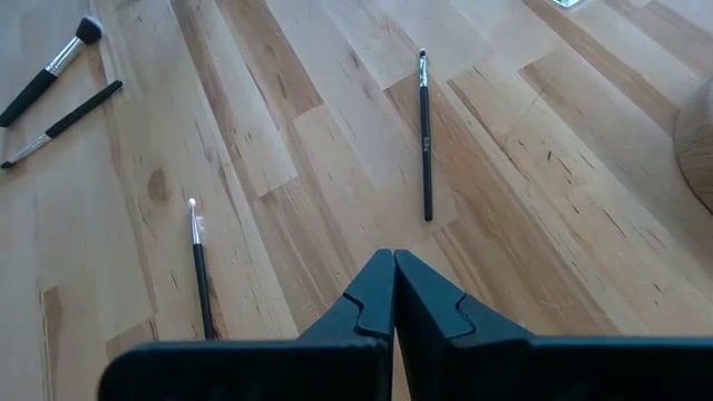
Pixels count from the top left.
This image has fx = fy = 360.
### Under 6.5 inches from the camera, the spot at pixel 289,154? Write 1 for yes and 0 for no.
0

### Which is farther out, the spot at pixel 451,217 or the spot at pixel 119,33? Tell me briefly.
The spot at pixel 119,33 is further.

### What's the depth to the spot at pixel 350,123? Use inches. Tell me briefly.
Depth: 11.1 inches.

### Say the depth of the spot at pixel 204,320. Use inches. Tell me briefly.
Maybe 9.7 inches.

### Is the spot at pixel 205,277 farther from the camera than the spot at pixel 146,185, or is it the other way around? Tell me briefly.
That's the spot at pixel 146,185.

